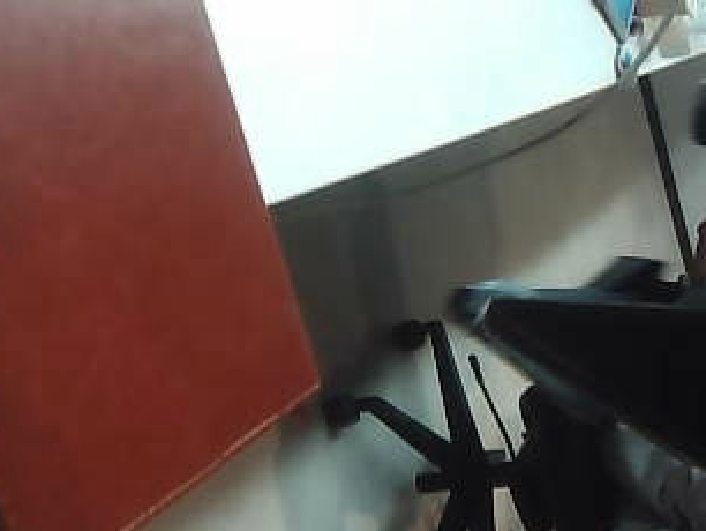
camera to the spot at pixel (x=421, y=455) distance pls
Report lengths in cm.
201.0 centimetres

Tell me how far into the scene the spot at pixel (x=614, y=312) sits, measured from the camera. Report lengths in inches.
12.8 inches

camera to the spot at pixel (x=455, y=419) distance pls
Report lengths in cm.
208.6 centimetres

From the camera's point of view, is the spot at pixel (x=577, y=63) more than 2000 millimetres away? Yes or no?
No

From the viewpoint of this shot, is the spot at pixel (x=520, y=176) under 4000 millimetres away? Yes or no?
Yes

